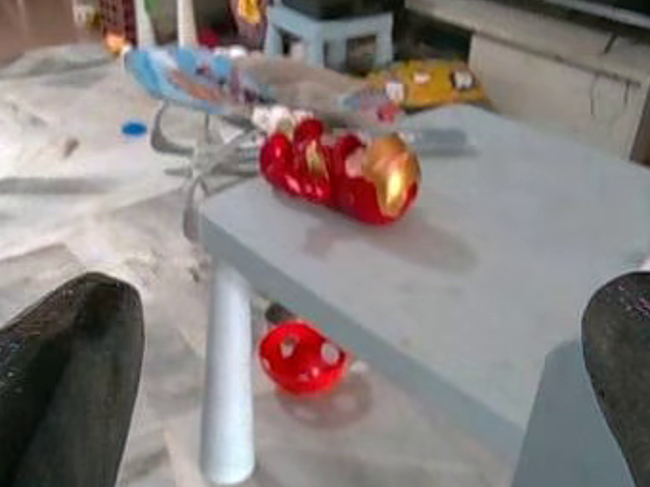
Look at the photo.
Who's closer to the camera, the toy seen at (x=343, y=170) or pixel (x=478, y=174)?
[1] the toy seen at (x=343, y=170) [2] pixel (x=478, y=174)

1

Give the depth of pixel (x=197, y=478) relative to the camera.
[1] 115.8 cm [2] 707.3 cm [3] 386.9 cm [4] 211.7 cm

1

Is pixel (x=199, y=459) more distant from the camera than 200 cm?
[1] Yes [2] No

2

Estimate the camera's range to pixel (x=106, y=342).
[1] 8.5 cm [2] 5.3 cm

1

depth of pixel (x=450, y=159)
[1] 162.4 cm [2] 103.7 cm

2

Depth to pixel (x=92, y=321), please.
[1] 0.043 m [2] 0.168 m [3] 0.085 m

3

